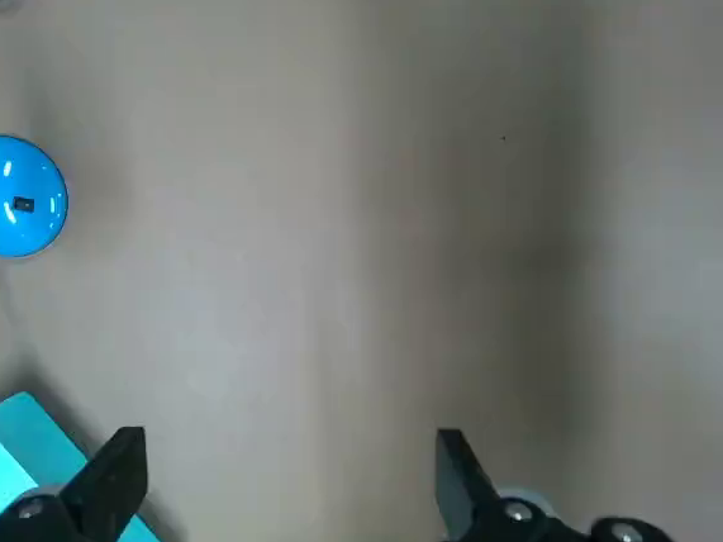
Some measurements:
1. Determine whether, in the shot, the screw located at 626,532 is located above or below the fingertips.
below
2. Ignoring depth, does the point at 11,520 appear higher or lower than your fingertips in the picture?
lower
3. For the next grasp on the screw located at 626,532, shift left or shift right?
right
